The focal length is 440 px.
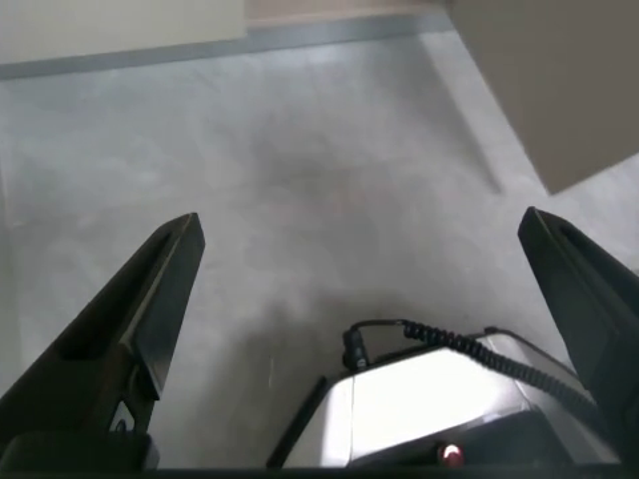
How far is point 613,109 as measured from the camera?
575 millimetres

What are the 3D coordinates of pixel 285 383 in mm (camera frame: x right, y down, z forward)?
(-56, 238, 718)

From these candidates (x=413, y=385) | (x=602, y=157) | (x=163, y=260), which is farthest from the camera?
(x=602, y=157)

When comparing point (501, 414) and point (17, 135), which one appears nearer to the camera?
point (501, 414)

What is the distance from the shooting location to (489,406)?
51.0 centimetres

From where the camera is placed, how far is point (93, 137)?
0.712 meters

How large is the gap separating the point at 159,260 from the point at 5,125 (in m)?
0.740

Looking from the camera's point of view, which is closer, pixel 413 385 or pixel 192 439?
pixel 413 385

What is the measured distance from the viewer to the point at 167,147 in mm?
730

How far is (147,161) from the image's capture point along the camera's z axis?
28.43 inches

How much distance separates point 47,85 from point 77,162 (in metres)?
0.137

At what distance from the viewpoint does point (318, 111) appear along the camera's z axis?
0.785m

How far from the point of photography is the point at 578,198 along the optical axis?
84.4cm

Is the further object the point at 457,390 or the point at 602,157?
the point at 602,157

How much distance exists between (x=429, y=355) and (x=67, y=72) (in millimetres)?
707

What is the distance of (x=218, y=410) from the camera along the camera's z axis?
69.6cm

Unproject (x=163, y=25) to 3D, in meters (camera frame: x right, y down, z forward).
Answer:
(-0.216, -0.295, 0.603)

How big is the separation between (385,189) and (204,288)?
360 mm

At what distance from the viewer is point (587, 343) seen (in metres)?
0.101

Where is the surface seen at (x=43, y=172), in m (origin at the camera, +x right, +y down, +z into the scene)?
(-0.436, -0.107, 0.694)

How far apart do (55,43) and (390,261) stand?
1.958 ft

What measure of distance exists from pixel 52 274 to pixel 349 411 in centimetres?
50.8

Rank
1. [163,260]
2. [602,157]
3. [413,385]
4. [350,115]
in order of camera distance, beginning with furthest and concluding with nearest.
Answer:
1. [350,115]
2. [602,157]
3. [413,385]
4. [163,260]
